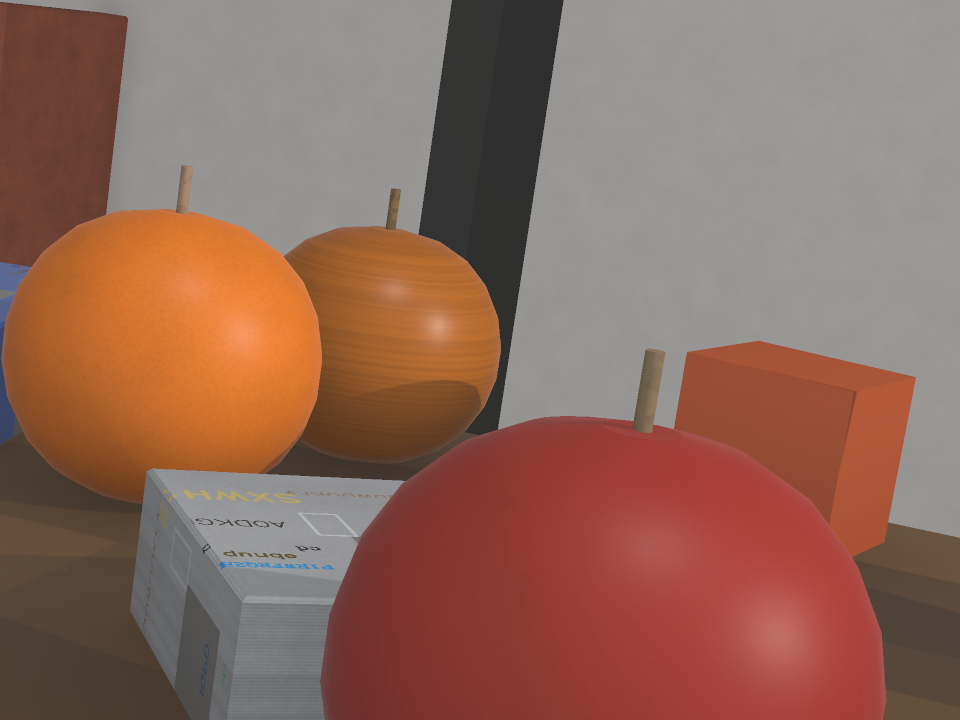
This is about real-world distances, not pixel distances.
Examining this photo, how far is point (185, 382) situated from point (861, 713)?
0.191 m

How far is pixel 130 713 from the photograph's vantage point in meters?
0.290

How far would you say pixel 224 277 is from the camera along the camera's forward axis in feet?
1.255

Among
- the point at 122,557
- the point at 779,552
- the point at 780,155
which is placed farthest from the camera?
the point at 780,155

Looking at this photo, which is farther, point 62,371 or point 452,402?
point 452,402

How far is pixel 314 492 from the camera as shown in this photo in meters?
0.329

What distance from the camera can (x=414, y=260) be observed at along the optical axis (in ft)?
1.483

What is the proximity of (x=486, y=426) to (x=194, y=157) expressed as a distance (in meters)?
1.846

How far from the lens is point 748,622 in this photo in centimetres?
20.9

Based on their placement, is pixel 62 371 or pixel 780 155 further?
pixel 780 155

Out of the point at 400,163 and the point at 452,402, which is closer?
the point at 452,402

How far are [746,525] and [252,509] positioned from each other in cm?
11.8

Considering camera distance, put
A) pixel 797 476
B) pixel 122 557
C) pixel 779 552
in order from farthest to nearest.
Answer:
pixel 797 476 > pixel 122 557 > pixel 779 552

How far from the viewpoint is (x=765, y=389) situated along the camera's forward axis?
1.438 feet

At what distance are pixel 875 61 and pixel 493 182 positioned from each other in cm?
184.9

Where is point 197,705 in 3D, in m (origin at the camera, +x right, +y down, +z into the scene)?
(-0.043, 0.053, 0.286)

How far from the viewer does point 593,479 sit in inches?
8.58

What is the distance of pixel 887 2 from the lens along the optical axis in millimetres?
3085

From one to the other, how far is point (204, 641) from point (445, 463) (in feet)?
0.236

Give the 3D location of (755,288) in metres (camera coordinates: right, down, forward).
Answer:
(0.469, -0.122, 3.183)

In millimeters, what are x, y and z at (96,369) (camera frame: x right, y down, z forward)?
(-77, 2, 374)

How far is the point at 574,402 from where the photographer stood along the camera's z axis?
3.248m

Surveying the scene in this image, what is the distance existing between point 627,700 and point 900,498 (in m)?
3.098
